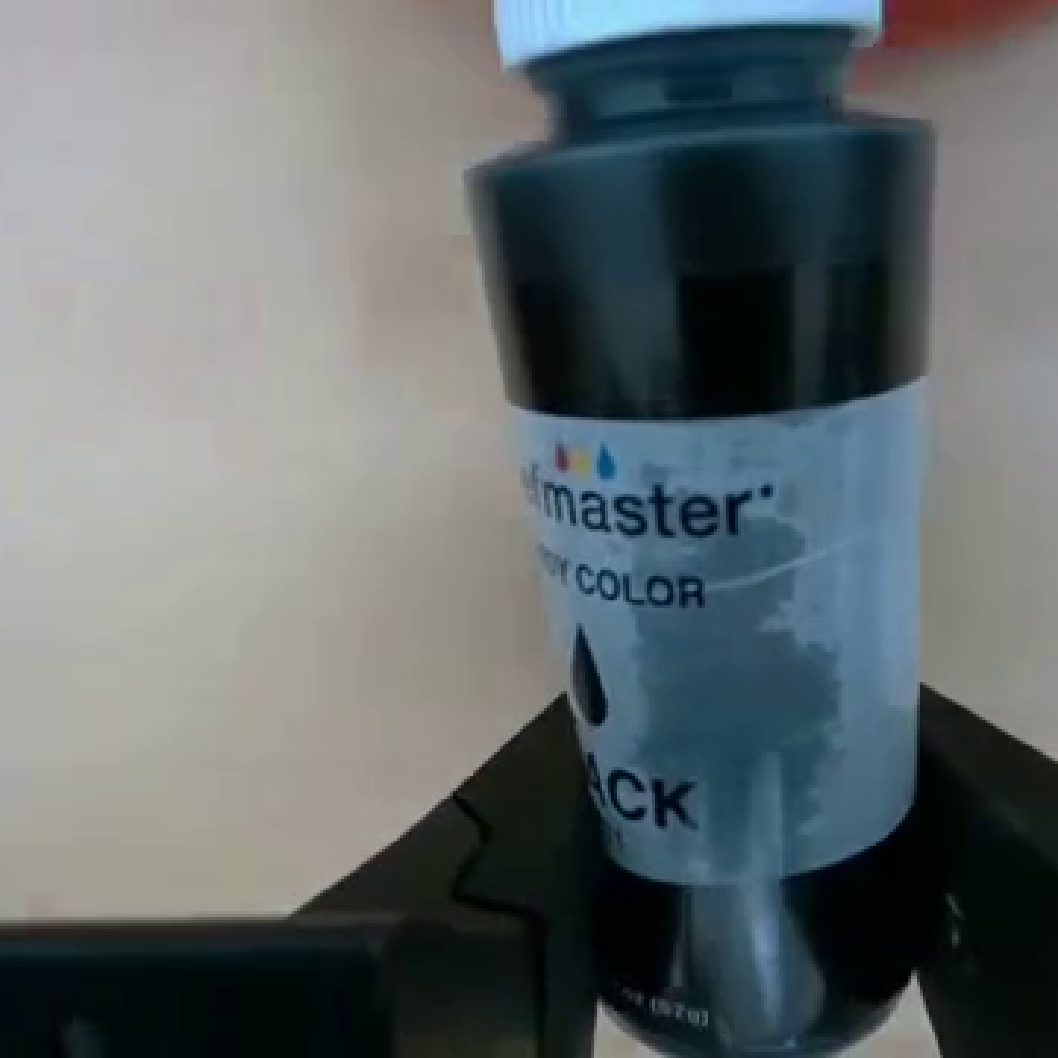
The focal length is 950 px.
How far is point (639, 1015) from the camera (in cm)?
8.0
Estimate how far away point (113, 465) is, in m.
0.110
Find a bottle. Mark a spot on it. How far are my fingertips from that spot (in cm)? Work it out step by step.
Where the fingertips would meet: pixel (734, 704), depth ≈ 11.0 cm
Bottle: pixel (706, 230), depth ≈ 5.8 cm
Forward = object depth - fingertip depth = 5.8 - 11.0 = -5.2 cm
Right of the fingertips ≈ -0.6 cm
Down from the fingertips ≈ -3.8 cm
Straight-line distance = sqrt(forward^2 + right^2 + down^2) = sqrt((-5.2)^2 + (-0.6)^2 + (-3.8)^2) = 6.5 cm
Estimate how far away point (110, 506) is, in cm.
11.1
